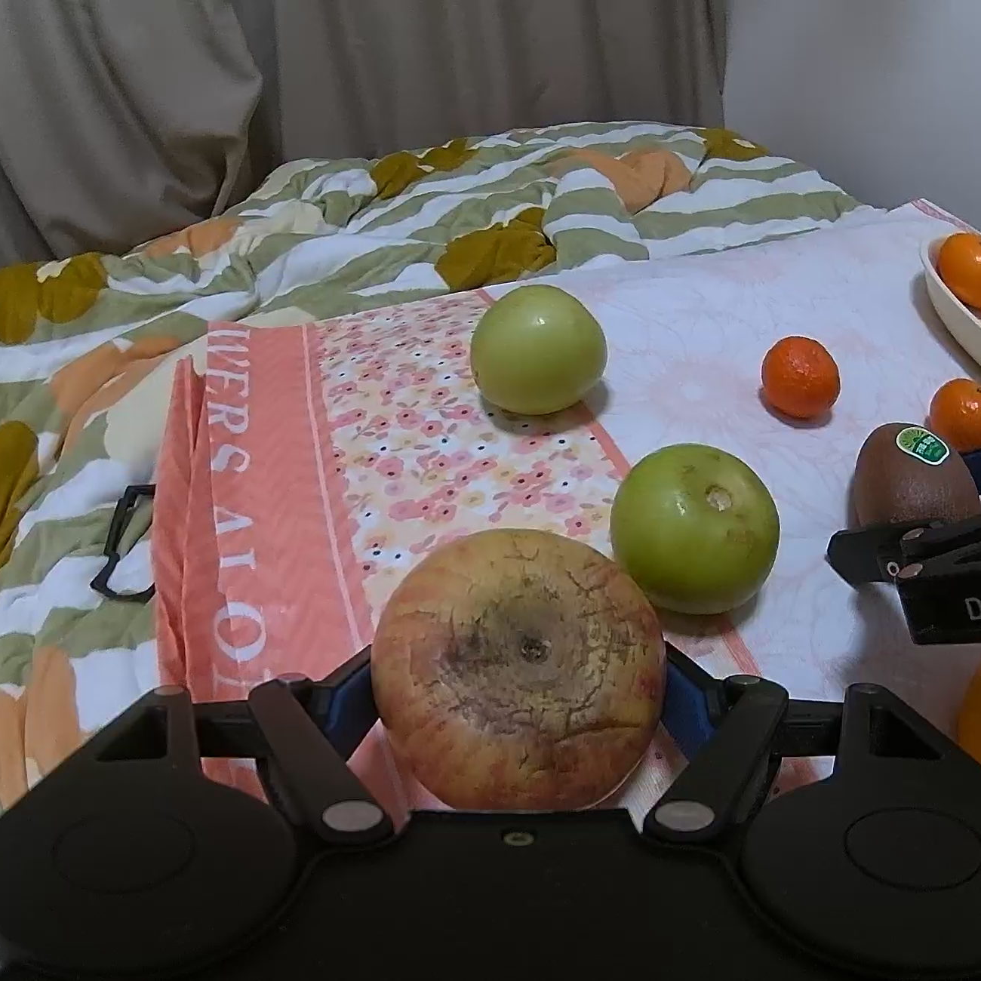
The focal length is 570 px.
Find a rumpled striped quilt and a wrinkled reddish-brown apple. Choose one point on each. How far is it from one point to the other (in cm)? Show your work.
Rumpled striped quilt: at (289, 241), depth ~ 71.8 cm
Wrinkled reddish-brown apple: at (518, 668), depth ~ 11.1 cm
Offset across the image ~ 57.0 cm
Depth offset = 71.8 - 11.1 = 60.7 cm
Total distance = sqrt(offset across the image**2 + depth offset**2) = sqrt(57.0**2 + 60.7**2) = 83.3 cm
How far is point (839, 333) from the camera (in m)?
0.261
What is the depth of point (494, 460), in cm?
22.9
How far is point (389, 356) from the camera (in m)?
0.281
